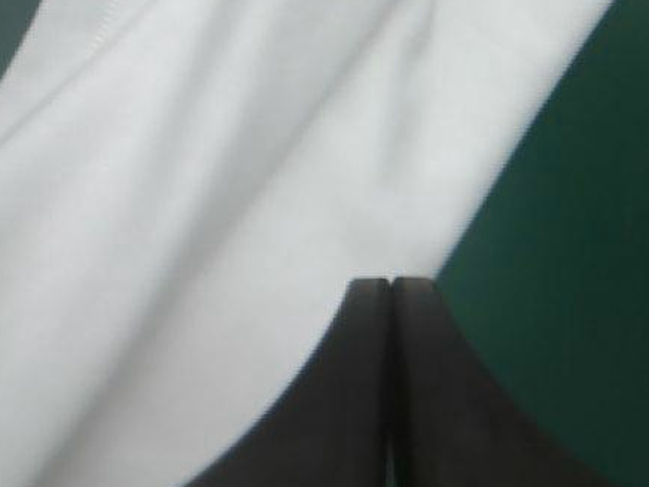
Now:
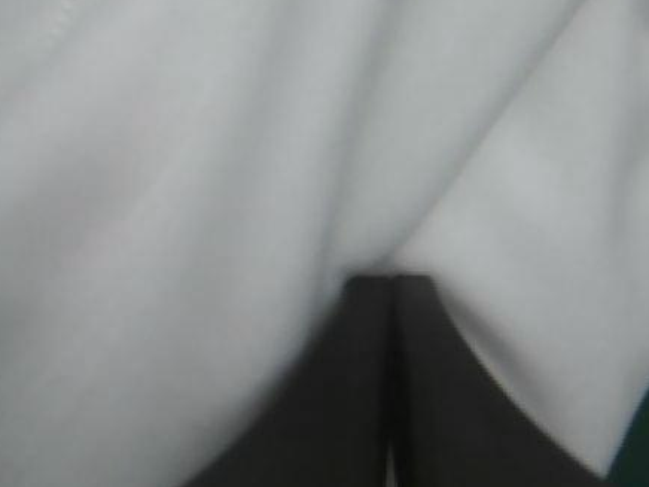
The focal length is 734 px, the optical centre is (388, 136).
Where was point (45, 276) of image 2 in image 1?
[84, 193]
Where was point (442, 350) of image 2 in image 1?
on the gripper
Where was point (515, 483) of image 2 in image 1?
on the gripper
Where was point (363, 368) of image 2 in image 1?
on the gripper
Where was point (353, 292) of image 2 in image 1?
on the gripper
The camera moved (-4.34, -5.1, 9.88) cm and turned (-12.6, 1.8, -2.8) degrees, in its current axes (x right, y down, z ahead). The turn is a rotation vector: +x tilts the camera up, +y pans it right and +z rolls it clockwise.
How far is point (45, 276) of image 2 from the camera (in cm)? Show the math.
In image 1: (84, 193)
Lens distortion: small
Corrected for the turn = (84, 193) rotated by (12.6, -1.8, 2.8) degrees = (55, 15)
Parallax in y = 15 − 276 = -261 px
Pixels from centre = 15 − 136 = -121 px
Depth = (focal length × move down − pixels from centre × move ahead) ÷ parallax = (734 × (-5.1) − (-121) × 9.88) ÷ (-261) = (-3743.4 − (-1195.48)) ÷ (-261) = -2547.92 ÷ (-261) = 9.8 cm
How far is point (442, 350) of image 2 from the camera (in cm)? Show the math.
In image 1: it moves with the camera, so can't triangulate
Depth ≈ 9.1 cm
